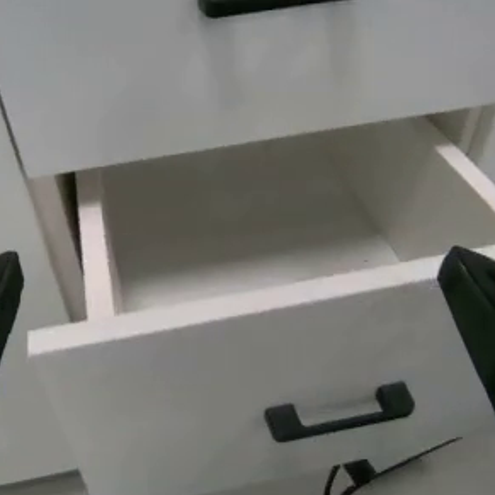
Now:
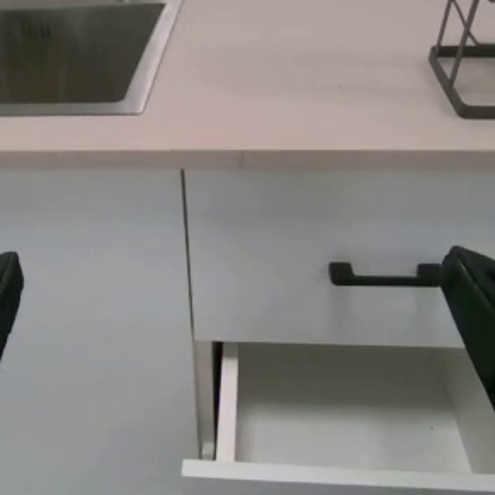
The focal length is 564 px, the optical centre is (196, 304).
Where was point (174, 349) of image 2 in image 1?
[2, 202]
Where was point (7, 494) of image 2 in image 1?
out of view
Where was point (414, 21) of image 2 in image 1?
out of view
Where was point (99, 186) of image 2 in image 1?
out of view
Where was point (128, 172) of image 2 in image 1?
out of view
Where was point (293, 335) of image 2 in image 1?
[168, 141]
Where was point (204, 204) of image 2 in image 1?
out of view
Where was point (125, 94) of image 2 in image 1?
out of view
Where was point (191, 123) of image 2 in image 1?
out of view
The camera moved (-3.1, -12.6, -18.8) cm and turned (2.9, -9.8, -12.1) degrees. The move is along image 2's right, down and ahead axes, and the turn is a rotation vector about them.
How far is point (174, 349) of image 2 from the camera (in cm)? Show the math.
In image 1: (2, 202)
Lens distortion: small
Without the rotation = (2, 202) rotated by (-2.9, 9.8, 12.1) degrees = (127, 208)
Parallax in y = 208 - 349 = -141 px
Pixels from centre = 208 - 304 = -96 px
Depth = (focal length * move down - pixels from centre * move ahead) / parallax = (564 * (-12.6) - (-96) * (-18.8)) / (-141) = (-7106.4 - 1804.8) / (-141) = -8911.2 / (-141) = 63.2 cm
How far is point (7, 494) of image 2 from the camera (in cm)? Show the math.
In image 1: out of view, so can't triangulate
Depth by eye ≈ 88.4 cm
